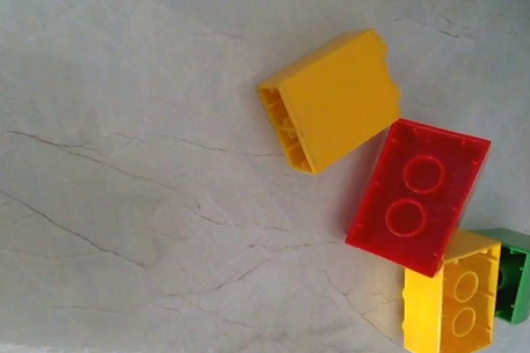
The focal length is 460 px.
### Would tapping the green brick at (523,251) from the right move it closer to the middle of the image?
yes

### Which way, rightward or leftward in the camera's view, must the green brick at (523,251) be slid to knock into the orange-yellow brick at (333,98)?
leftward

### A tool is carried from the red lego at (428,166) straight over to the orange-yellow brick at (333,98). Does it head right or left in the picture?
left

